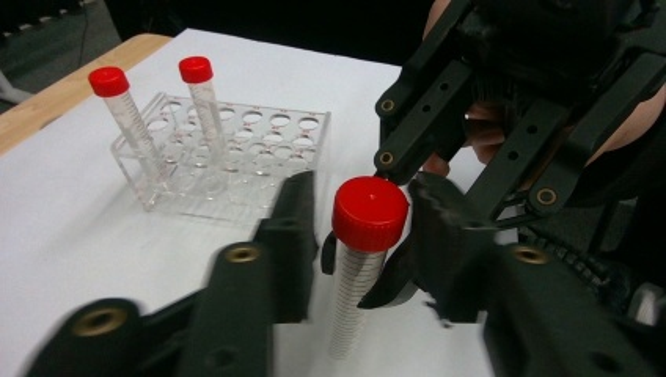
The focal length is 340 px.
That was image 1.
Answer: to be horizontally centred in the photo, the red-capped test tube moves right.
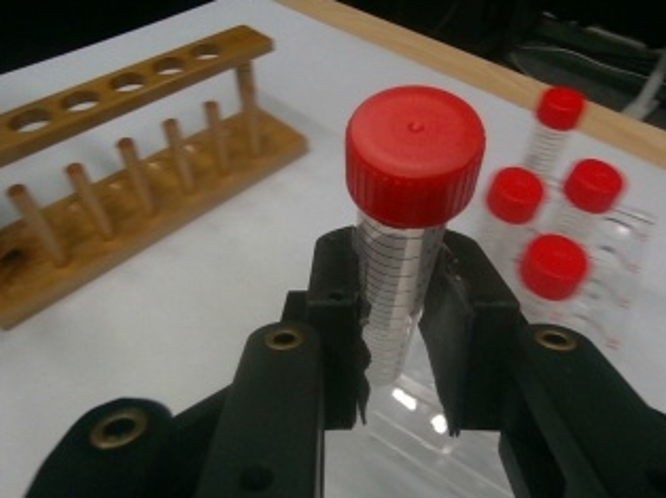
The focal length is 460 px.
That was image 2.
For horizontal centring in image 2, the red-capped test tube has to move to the left.
